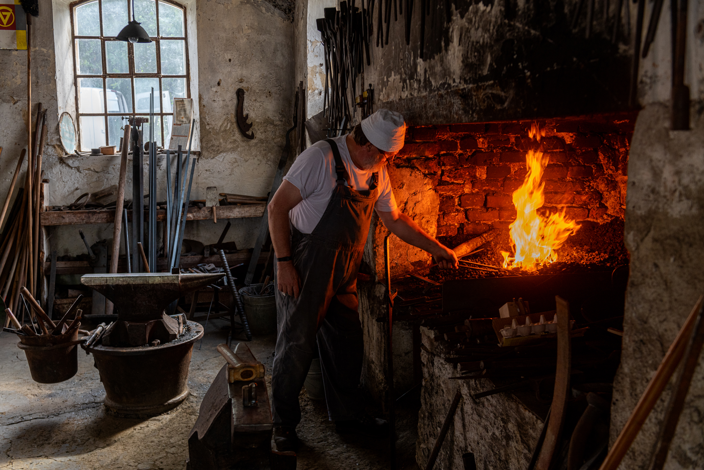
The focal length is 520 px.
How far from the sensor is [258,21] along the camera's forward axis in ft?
19.1

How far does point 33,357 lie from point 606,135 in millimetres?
3960

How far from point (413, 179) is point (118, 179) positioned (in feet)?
12.7

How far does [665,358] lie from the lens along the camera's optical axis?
38.7 inches

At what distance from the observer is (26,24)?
530cm

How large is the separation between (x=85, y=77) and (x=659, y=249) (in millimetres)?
6257

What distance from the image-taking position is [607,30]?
1292 millimetres

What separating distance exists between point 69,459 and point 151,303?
960 millimetres

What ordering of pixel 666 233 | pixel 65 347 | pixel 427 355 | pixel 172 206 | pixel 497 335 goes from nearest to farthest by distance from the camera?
1. pixel 666 233
2. pixel 497 335
3. pixel 427 355
4. pixel 65 347
5. pixel 172 206

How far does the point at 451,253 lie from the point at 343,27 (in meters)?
1.69

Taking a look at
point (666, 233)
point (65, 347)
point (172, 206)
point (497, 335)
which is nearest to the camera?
point (666, 233)

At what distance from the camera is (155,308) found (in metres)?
3.31

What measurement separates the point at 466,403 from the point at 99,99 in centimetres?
556

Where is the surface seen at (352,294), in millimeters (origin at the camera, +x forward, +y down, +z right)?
(3012, 346, 0)

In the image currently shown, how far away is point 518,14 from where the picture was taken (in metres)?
1.62

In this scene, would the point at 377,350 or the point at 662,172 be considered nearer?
the point at 662,172

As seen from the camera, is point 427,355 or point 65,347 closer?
point 427,355

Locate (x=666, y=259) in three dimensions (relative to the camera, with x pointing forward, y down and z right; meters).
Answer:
(1.15, 0.05, 0.70)

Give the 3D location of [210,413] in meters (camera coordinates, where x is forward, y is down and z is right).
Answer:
(1.98, 0.68, -0.54)

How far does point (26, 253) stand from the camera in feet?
17.0

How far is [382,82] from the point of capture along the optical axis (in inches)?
114

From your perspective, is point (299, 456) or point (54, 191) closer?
point (299, 456)

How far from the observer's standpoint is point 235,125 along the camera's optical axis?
5906 millimetres
